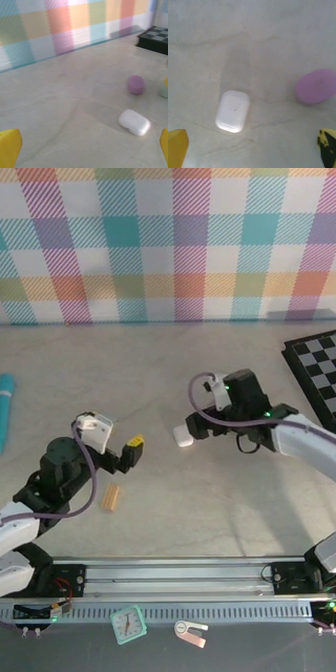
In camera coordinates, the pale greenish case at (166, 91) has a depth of thirty-three centimetres.
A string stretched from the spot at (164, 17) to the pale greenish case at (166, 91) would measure sixty centimetres.
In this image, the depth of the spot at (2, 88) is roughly forty-three centimetres.
